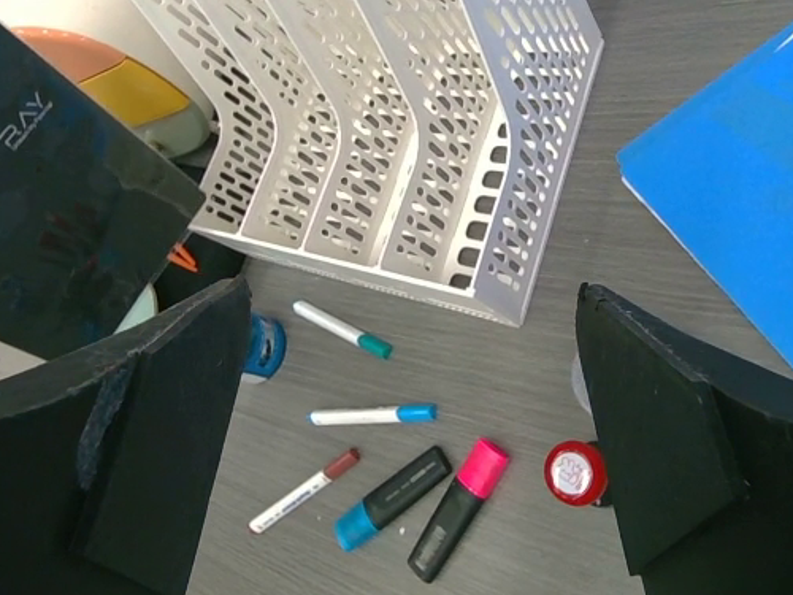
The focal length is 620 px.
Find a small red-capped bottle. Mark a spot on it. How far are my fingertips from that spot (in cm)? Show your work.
Where the fingertips would meet: pixel (407, 296), depth ≈ 14.9 cm
Small red-capped bottle: pixel (576, 472), depth ≈ 34.9 cm
Forward = object depth − fingertip depth = 34.9 − 14.9 = 20.0 cm
Right of the fingertips ≈ 9.1 cm
Down from the fingertips ≈ 12.4 cm
Straight-line distance = √(forward² + right² + down²) = √(20.0² + 9.1² + 12.4²) = 25.2 cm
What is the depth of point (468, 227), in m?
0.531
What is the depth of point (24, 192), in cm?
43.0
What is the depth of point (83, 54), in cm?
58.4
